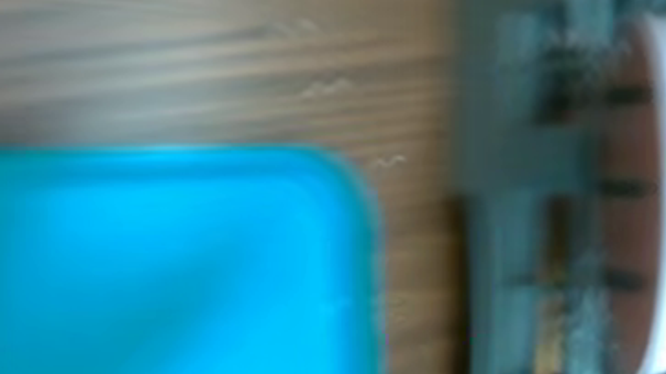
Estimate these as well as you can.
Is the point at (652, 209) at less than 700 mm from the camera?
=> yes
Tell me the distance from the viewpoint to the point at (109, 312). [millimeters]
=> around 282 mm
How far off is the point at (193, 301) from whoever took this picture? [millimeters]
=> around 299 mm
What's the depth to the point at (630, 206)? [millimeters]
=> around 280 mm
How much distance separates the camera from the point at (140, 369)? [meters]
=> around 0.289 m
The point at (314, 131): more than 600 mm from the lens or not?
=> no
